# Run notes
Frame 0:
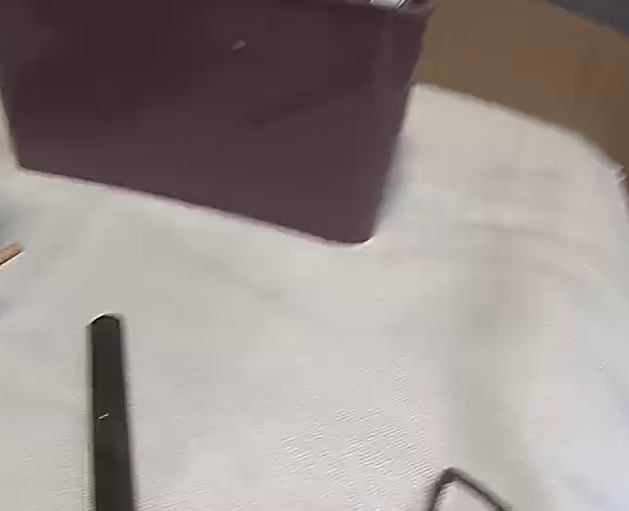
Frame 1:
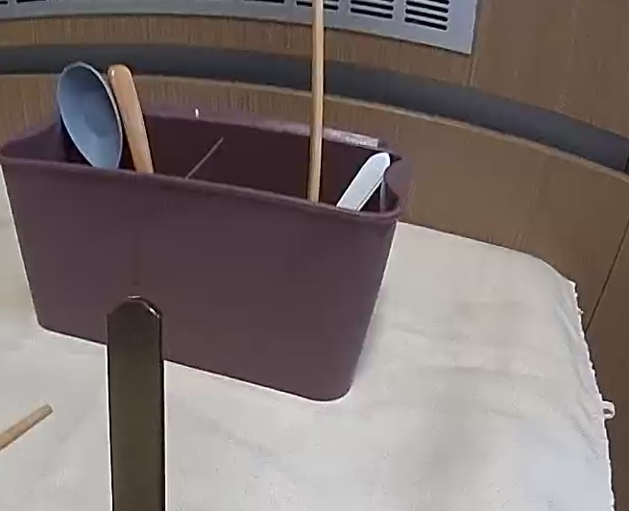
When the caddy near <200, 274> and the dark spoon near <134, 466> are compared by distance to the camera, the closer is the dark spoon.
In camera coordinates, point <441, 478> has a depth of 0.247 metres.
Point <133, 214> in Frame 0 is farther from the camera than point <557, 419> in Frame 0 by 0.059 metres.
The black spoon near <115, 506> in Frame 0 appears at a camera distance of 0.141 metres.
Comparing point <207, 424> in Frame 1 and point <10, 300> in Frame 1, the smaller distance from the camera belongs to point <207, 424> in Frame 1.
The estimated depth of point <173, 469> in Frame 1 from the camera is 0.233 metres.
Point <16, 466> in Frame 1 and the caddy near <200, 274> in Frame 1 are 0.118 metres apart.
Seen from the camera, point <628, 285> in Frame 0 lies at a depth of 0.256 metres.
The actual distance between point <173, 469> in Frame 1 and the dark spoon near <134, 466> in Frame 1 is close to 0.146 metres.
